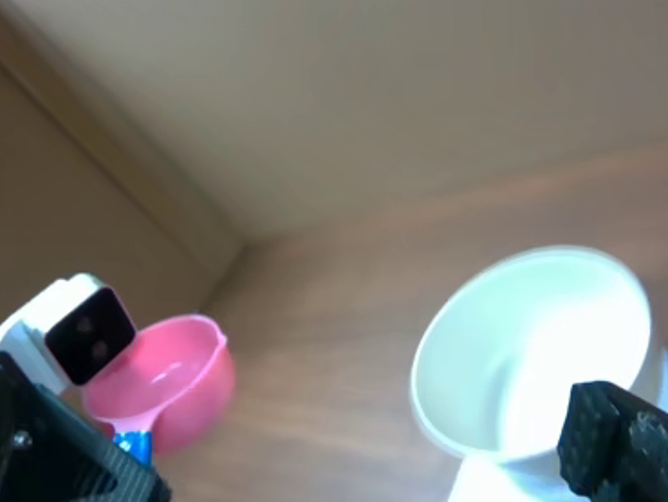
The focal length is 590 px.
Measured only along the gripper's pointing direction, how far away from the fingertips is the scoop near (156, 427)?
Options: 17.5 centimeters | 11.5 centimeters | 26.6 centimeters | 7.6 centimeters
11.5 centimeters
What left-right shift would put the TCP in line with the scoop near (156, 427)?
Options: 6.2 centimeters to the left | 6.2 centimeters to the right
6.2 centimeters to the left
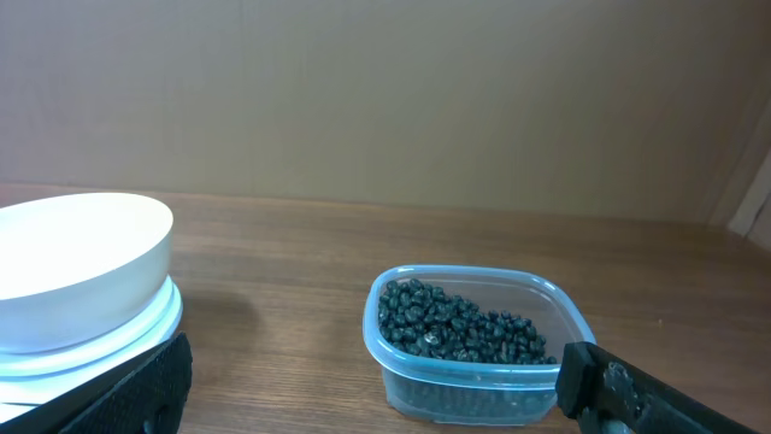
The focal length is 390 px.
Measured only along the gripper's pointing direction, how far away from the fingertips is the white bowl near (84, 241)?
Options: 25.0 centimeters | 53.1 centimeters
25.0 centimeters
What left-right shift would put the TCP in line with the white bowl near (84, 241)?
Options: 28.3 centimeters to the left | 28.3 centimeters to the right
28.3 centimeters to the left
